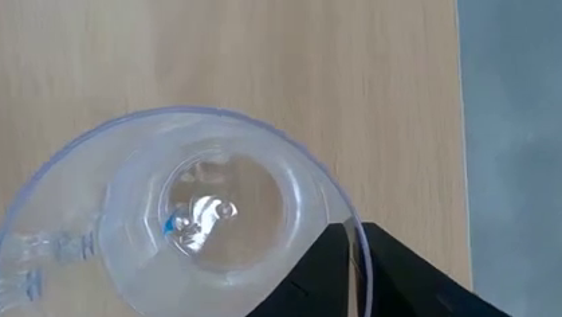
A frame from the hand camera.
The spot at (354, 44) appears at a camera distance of 173mm.
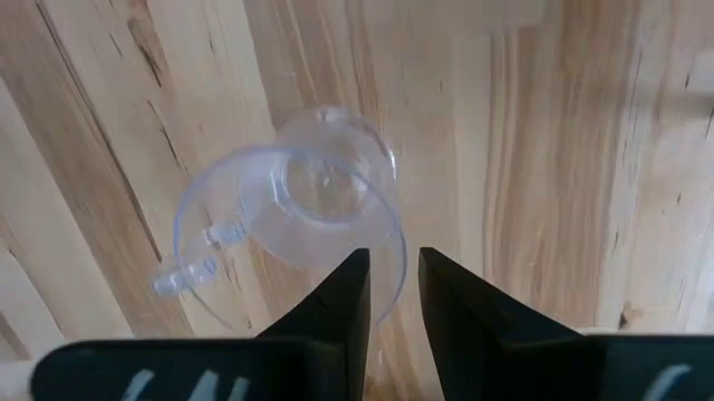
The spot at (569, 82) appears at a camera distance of 164mm.
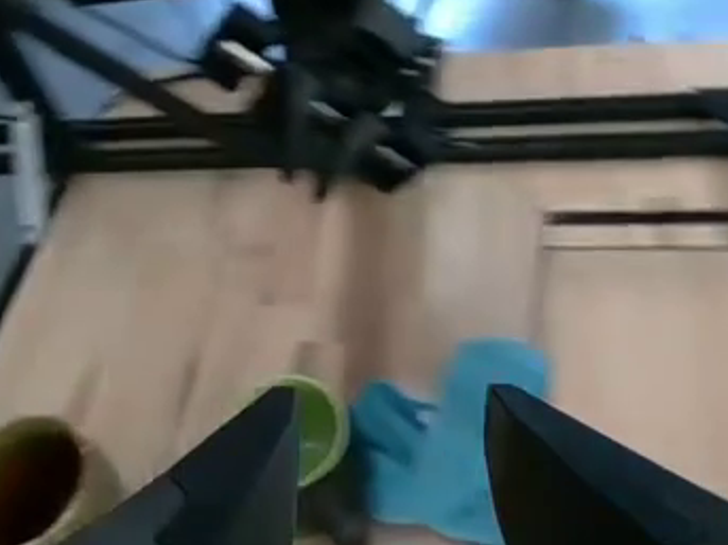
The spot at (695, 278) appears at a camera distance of 441mm.
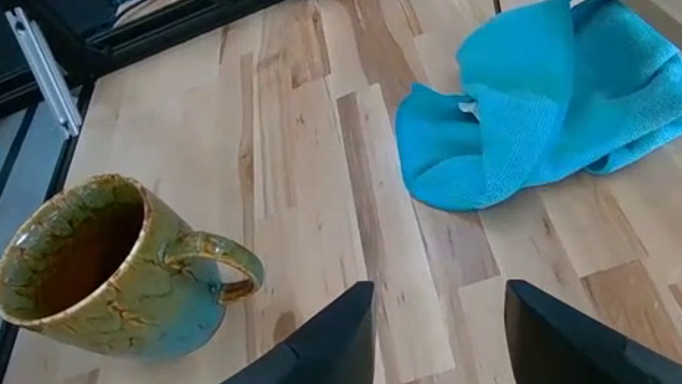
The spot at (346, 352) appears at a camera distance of 72mm.
